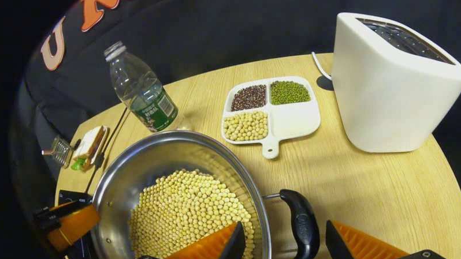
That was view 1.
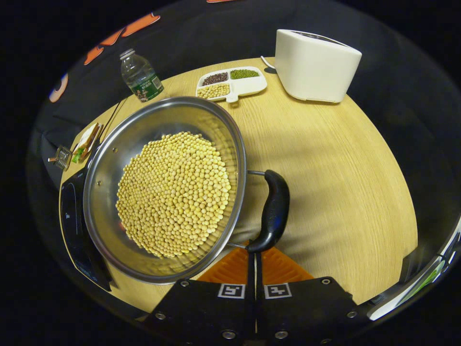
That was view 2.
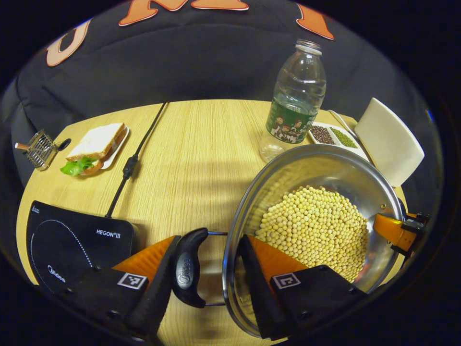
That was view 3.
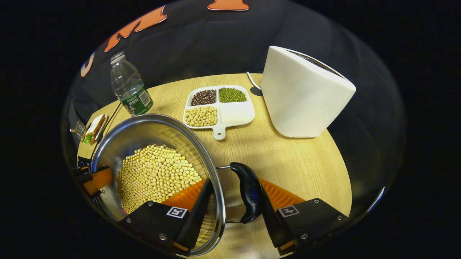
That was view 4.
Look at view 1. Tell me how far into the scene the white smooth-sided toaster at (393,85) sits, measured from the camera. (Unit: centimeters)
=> 11.9 cm
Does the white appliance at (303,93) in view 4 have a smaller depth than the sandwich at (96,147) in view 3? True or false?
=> True
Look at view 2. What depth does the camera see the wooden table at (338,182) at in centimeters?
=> 18.0 cm
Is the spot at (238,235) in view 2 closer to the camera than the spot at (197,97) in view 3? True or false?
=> True
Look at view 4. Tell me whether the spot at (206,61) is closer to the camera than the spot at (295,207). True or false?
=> False
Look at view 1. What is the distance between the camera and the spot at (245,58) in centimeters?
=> 50.8 cm
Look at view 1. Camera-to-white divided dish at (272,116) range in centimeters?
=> 29.7 cm
